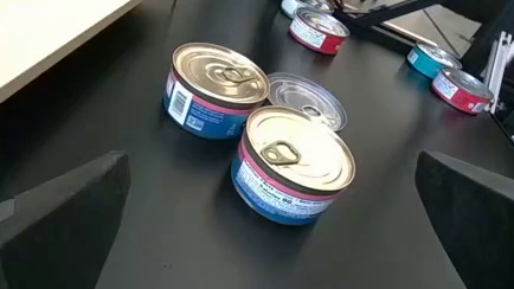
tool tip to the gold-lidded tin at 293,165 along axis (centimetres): 14.3
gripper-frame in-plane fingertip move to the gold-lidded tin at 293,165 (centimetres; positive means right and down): +2.7, +8.1
